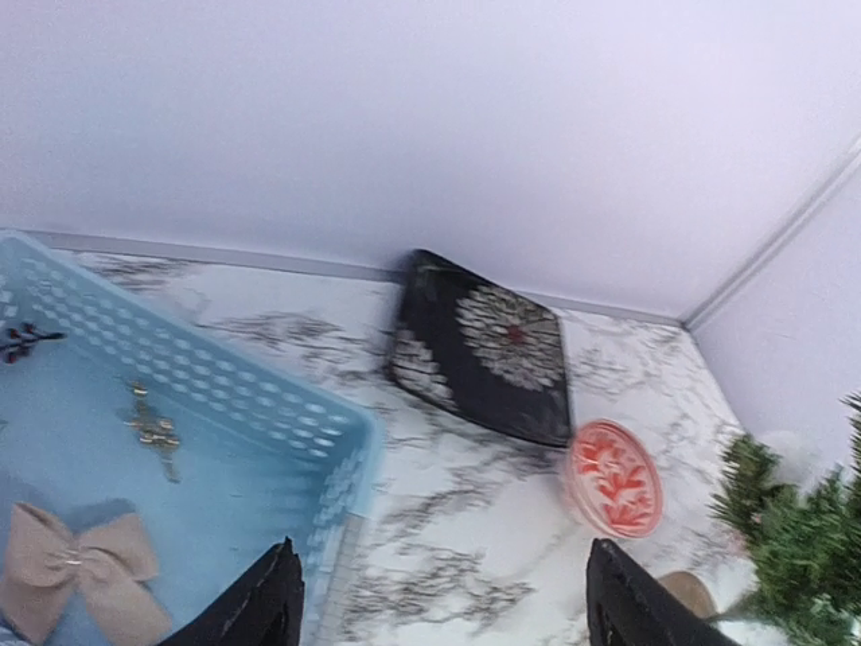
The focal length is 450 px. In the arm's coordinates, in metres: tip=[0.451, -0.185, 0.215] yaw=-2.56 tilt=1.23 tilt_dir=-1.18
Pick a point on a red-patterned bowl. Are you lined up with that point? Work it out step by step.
Red-patterned bowl: pixel (611, 474)
Spot straight below the gripper: (313, 617)
Offset right in the picture ≈ 0.282 m
Offset up in the picture ≈ 0.152 m
Picture right, in the arm's axes = (cos(yaw), sin(yaw)) = (cos(-2.56), sin(-2.56)) = (-0.836, -0.549)
Picture up, in the arm's axes = (-sin(yaw), cos(yaw)) = (0.549, -0.836)
Move = offset right × picture right + offset up × picture up = 0.282 × (-0.836, -0.549) + 0.152 × (0.549, -0.836) = (-0.152, -0.282) m
Goal = tip + move = (0.451, -0.185) + (-0.152, -0.282) = (0.299, -0.467) m
Distance to move = √((-0.152)² + (-0.282)²) = 0.320 m
Lined up (within 0.02 m)? 0.320 ≥ 0.02, so no
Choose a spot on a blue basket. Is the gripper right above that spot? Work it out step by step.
Blue basket: pixel (303, 450)
Spot straight below the gripper: (313, 617)
Offset right in the picture ≈ -0.008 m
Offset up in the picture ≈ 0.115 m
Picture right, in the arm's axes = (cos(yaw), sin(yaw)) = (cos(-2.56), sin(-2.56)) = (-0.836, -0.549)
Picture up, in the arm's axes = (-sin(yaw), cos(yaw)) = (0.549, -0.836)
Move = offset right × picture right + offset up × picture up = -0.008 × (-0.836, -0.549) + 0.115 × (0.549, -0.836) = (0.070, -0.092) m
Goal = tip + move = (0.451, -0.185) + (0.070, -0.092) = (0.521, -0.277) m
Distance to move = √(0.070² + (-0.092)²) = 0.116 m
Lined up (within 0.02 m)? 0.116 ≥ 0.02, so no
